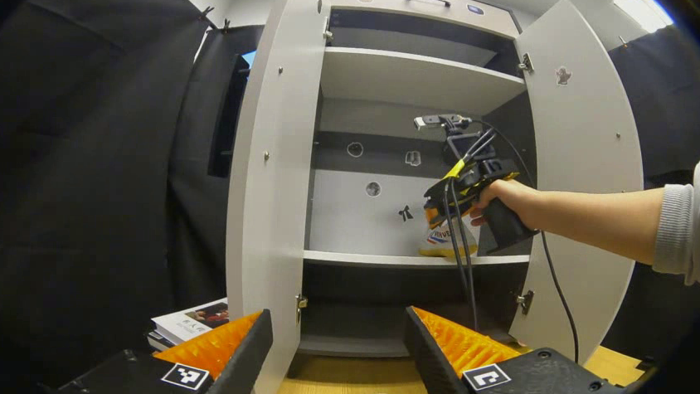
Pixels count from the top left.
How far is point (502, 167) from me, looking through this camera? 34.4 centimeters.
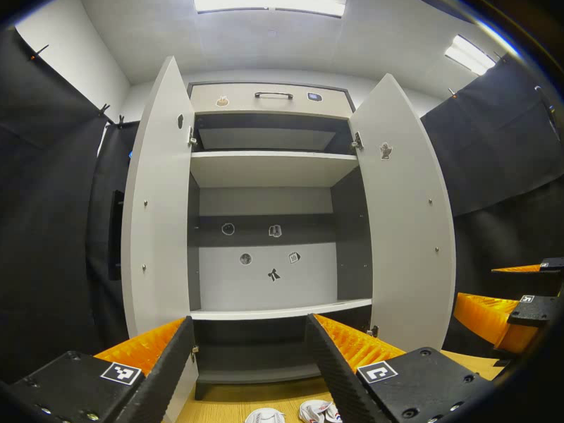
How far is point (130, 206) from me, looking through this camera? 24.2 centimeters.
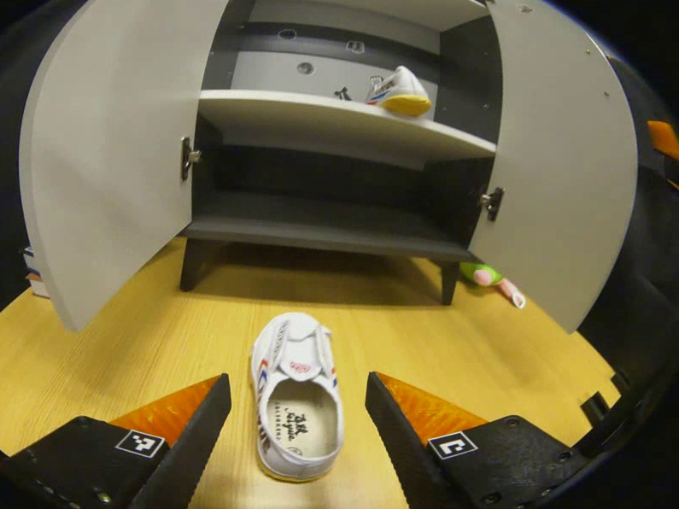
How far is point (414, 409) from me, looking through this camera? 10.4 centimeters.
